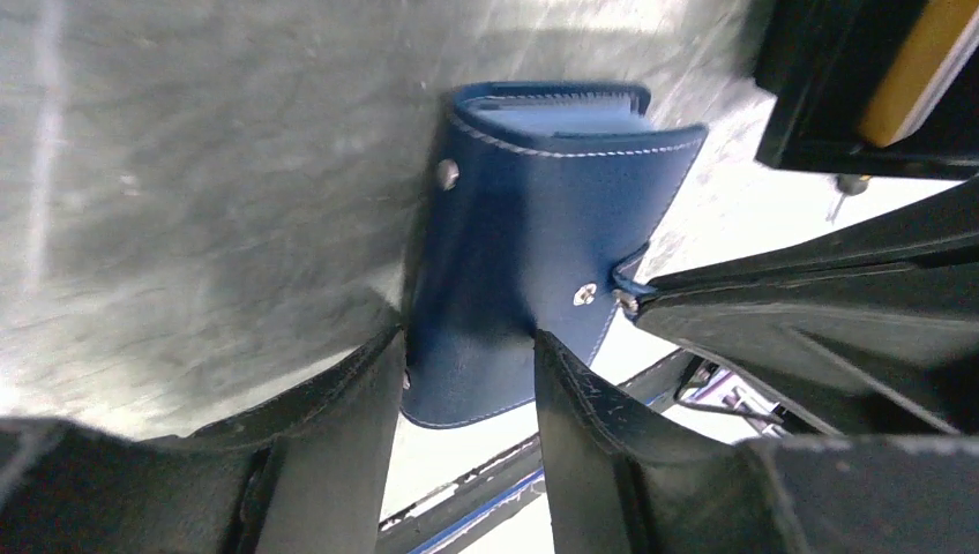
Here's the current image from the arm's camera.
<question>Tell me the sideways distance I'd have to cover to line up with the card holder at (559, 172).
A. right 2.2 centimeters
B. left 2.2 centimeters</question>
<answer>A</answer>
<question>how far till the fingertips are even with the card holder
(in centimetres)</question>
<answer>0.9 centimeters.</answer>
